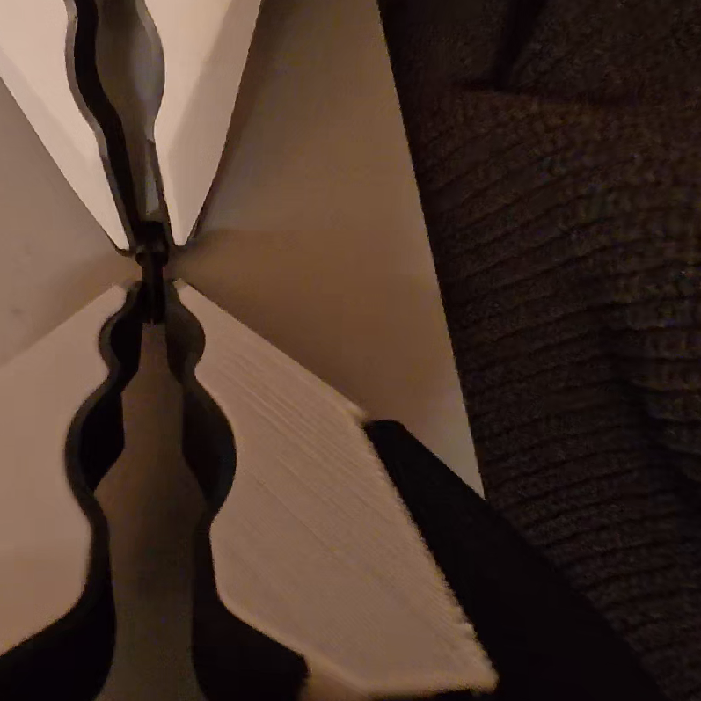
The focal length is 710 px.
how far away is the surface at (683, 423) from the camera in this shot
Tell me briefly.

15.3 centimeters from the camera.

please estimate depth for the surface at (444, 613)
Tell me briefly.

It's about 7.6 centimeters away.

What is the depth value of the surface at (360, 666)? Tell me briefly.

Maybe 6.8 centimeters.

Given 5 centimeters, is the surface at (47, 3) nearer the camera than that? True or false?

False

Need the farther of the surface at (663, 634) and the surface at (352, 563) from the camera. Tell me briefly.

Looks like the surface at (663, 634).

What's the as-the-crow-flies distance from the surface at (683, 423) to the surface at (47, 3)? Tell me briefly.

It's about 14.2 centimeters.

